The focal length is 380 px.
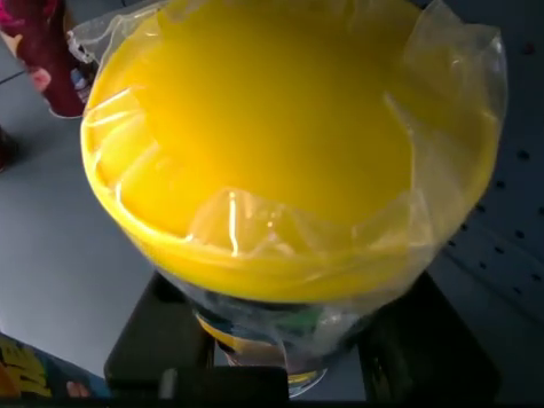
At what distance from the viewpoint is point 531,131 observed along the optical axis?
7.87 inches

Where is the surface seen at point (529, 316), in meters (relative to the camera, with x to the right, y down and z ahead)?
(0.175, 0.077, 0.265)

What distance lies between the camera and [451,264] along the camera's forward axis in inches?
11.35

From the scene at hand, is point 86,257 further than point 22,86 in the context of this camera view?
No

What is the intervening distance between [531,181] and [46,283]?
0.332m

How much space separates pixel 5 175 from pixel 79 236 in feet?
0.375

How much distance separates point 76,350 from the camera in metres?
0.250

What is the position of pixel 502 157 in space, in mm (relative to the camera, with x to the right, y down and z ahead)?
(129, -26, 219)

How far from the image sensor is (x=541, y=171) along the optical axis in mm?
208

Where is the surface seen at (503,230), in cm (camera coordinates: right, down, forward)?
(14.6, 1.7, 24.6)

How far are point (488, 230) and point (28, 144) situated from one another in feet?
1.349

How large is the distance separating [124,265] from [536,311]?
0.968ft

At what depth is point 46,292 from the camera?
273 millimetres

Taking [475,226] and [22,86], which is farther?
[22,86]

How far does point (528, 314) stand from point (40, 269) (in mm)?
360

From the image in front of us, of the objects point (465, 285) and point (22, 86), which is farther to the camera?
point (22, 86)

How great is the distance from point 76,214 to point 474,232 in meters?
0.313

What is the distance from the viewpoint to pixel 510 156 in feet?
0.708

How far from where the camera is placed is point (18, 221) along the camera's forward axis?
1.016ft

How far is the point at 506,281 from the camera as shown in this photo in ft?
0.871

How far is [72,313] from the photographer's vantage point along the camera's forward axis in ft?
0.867
